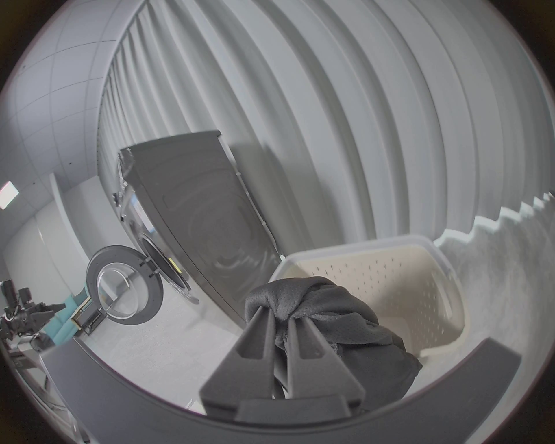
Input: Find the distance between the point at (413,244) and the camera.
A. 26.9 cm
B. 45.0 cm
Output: A
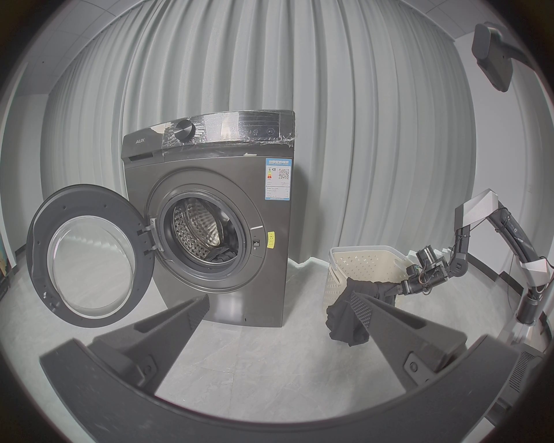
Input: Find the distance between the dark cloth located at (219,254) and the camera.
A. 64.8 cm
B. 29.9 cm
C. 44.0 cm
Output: A
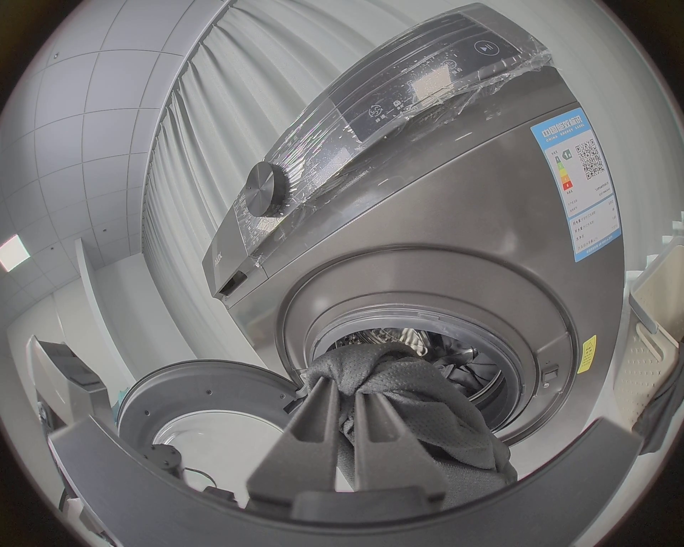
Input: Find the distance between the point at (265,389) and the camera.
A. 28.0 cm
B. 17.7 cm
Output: A
